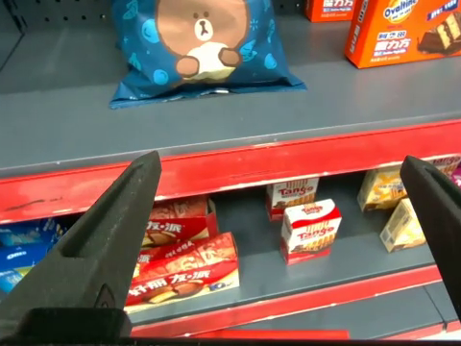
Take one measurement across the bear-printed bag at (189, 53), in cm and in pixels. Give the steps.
Actual size ≈ 16.7 cm
Opposite edges: (125, 53), (283, 53)
Size in pixels = 283 − 125 = 158 px
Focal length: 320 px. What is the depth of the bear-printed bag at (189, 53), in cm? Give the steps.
Distance from the camera = focal length × actual size ÷ size in pixels = 320 × 16.7 ÷ 158 = 33.8 cm
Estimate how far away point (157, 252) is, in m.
0.566
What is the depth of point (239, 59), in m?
0.324
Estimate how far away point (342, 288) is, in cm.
65.3
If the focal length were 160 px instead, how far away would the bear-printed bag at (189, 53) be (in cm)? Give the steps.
Distance from the camera = focal length × actual size ÷ size in pixels = 160 × 16.7 ÷ 158 = 16.9 cm
